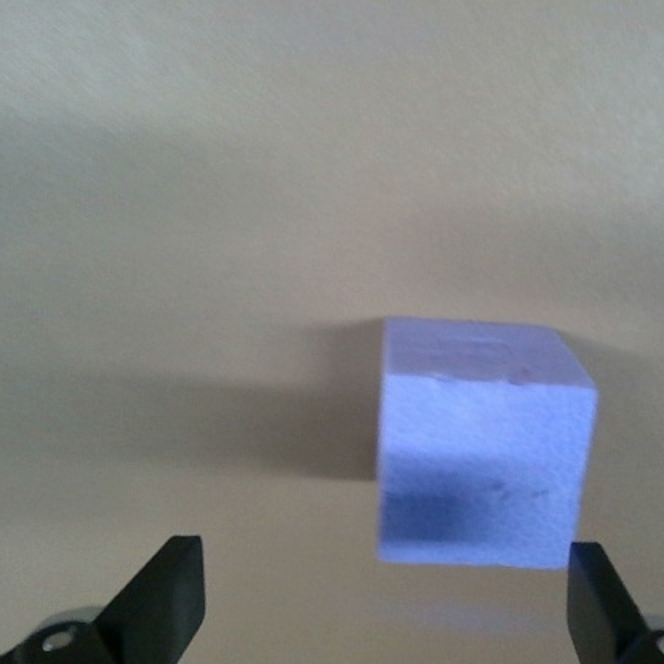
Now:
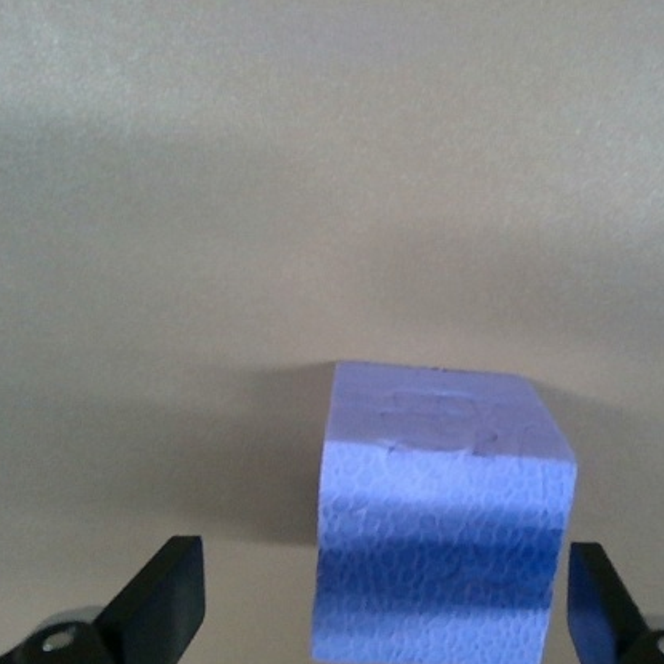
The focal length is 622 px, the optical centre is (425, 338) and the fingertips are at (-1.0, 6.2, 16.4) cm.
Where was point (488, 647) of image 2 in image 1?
[526, 547]
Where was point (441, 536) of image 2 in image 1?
[485, 452]
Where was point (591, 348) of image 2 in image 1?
[607, 300]
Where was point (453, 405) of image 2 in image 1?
[490, 349]
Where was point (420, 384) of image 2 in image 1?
[459, 334]
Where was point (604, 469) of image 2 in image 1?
[620, 407]
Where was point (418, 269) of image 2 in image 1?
[453, 235]
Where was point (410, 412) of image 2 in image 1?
[454, 353]
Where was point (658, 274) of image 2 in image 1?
out of view
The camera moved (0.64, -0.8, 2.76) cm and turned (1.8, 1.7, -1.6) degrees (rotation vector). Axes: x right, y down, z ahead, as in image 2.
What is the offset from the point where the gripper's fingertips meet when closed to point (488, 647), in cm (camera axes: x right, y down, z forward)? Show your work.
Same point in image 1: (526, 547)
Lens distortion: small
Corrected for the turn = (526, 547) rotated by (-1.8, -1.7, 1.6) degrees = (502, 571)
Parallax in y = 571 − 647 = -76 px
Pixels from centre = 571 − 338 = 233 px
Depth = (focal length × move down − pixels from centre × move ahead) / parallax = (622 × (-0.8) − 233 × 2.76) / (-76) = (-497.6 − 643.08) / (-76) = -1140.68 / (-76) = 15.0 cm
Right of the camera = (x − centre x) × depth / focal length = (488 − 425) × 15.0 / 622 = 1.5 cm
Down from the camera = (y − centre y) × depth / focal length = (647 − 338) × 15.0 / 622 = 7.5 cm
From the fingertips = (right, down, depth) − fingertips = (1.5, 7.5, 15.0) − (-1.0, 6.2, 16.4) = (2.5, 1.3, -1.4) cm
Between the fingers? maybe
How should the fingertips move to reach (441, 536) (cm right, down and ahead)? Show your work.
Same point in image 1: (485, 452)
Lens distortion: small
Corrected for the turn = (485, 452) rotated by (-1.8, -1.7, 1.6) degrees = (463, 473)
Parallax in y = 473 − 536 = -63 px
Pixels from centre = 473 − 338 = 135 px
Depth = (focal length × move down − pixels from centre × move ahead) / parallax = (622 × (-0.8) − 135 × 2.76) / (-63) = (-497.6 − 372.6) / (-63) = -870.2 / (-63) = 13.8 cm
Right of the camera = (x − centre x) × depth / focal length = (441 − 425) × 13.8 / 622 = 0.4 cm
Down from the camera = (y − centre y) × depth / focal length = (536 − 338) × 13.8 / 622 = 4.4 cm
From the fingertips = (right, down, depth) − fingertips = (0.4, 4.4, 13.8) − (-1.0, 6.2, 16.4) = (1.4, -1.8, -2.6) cm
Between the fingers? no
